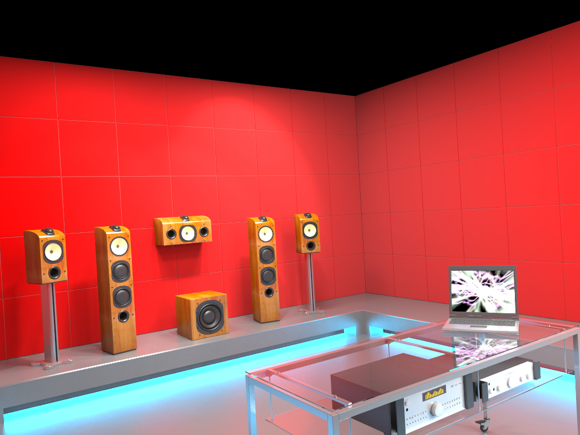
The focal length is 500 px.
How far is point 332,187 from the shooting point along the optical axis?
6123 mm

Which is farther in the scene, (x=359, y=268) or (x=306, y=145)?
(x=359, y=268)

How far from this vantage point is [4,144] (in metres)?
4.15

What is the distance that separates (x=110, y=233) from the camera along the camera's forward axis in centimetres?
407

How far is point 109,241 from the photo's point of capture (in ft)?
13.3

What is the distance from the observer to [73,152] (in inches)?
176

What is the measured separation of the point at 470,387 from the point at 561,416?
146cm

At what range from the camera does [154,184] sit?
4.86m

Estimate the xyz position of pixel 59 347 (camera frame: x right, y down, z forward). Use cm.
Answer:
(-199, 113, 435)

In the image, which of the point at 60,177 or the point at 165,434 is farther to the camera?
the point at 60,177

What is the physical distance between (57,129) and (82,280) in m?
1.35

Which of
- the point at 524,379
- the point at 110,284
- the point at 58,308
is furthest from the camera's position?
the point at 58,308

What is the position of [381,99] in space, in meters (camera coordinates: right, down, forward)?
(1.09, -1.41, 5.99)

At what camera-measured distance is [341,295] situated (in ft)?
20.2

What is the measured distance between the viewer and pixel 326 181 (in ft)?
19.9

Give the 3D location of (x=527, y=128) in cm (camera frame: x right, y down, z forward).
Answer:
(214, -80, 452)

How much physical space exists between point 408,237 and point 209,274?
2.29m

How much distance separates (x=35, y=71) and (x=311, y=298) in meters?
3.34

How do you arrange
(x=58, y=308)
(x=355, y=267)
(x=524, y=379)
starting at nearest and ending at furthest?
(x=524, y=379)
(x=58, y=308)
(x=355, y=267)

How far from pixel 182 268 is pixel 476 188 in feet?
9.93

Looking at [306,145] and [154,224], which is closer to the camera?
[154,224]

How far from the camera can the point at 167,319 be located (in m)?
4.90

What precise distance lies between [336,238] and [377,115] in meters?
1.56
